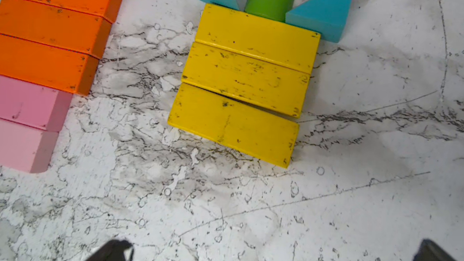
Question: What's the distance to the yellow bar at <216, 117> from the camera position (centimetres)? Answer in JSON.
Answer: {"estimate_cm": 21.0}

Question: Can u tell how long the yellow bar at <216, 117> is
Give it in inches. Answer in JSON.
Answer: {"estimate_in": 3.5}

